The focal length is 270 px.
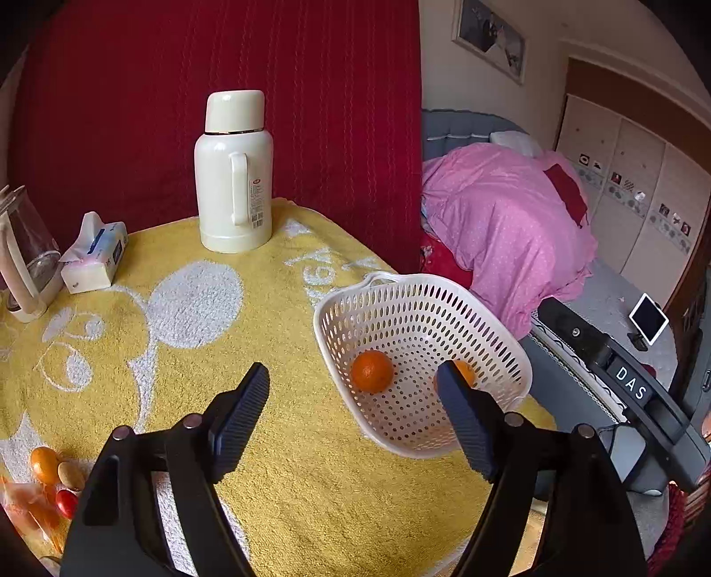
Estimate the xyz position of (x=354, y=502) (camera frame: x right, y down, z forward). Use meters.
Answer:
(0.002, 0.159, 0.163)

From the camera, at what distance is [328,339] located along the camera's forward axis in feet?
0.761

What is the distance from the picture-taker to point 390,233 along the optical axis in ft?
3.906

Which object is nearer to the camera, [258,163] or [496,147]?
[258,163]

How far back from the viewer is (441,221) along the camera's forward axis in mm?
1235

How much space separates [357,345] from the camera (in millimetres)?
272

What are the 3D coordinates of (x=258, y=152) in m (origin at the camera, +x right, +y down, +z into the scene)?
(-0.129, -0.192, 0.324)

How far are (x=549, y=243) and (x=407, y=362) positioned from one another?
940 mm

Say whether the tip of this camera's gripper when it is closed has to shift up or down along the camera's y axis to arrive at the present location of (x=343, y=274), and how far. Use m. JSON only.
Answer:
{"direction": "up", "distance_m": 0.060}

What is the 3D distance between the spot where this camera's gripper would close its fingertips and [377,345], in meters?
0.156

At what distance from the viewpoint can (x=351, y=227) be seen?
108.2 centimetres

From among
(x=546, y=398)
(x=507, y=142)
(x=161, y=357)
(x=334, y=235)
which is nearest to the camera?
(x=161, y=357)

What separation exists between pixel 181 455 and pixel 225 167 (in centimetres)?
35.0

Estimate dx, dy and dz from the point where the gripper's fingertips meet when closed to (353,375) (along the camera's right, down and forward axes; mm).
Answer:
(1, 38, 105)

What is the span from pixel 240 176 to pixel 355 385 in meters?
0.274

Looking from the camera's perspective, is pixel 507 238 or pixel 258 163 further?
pixel 507 238

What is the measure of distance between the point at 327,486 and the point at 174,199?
2.982ft

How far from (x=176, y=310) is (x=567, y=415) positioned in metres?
1.235

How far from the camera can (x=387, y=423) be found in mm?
220

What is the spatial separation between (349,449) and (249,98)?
0.422 m

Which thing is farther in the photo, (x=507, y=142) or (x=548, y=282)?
(x=507, y=142)

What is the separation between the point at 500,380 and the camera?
223 mm

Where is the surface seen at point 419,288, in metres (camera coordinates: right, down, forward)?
(0.071, -0.004, 0.284)

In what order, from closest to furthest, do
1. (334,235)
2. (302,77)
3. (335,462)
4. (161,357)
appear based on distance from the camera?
(335,462) → (161,357) → (334,235) → (302,77)

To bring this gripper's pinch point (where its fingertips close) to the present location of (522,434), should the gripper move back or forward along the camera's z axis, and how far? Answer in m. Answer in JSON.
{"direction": "back", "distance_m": 0.066}

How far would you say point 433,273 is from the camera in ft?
4.182

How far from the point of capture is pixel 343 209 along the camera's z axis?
1.031 metres
